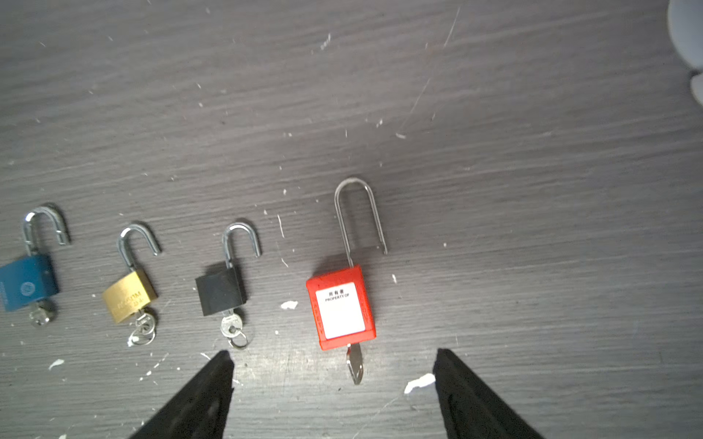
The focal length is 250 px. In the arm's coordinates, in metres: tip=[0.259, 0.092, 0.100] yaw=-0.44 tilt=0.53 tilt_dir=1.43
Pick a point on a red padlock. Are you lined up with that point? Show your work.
Red padlock: pixel (341, 308)
Spot straight below the gripper: (350, 308)
Error right in the picture ≈ -0.006 m
Error up in the picture ≈ -0.001 m
Picture right, in the arm's axes = (cos(yaw), sin(yaw)) = (cos(-0.44), sin(-0.44)) = (0.905, -0.426)
Picture up, in the arm's axes = (-sin(yaw), cos(yaw)) = (0.426, 0.905)
Move = error right × picture right + error up × picture up = -0.006 × (0.905, -0.426) + (-0.001) × (0.426, 0.905) = (-0.006, 0.002) m
Target = tip + move = (0.259, 0.092) + (-0.006, 0.002) = (0.253, 0.094) m
Length of the move = √((-0.006)² + 0.002²) = 0.006 m
Lined up (within 0.02 m)? 0.006 < 0.02, so yes
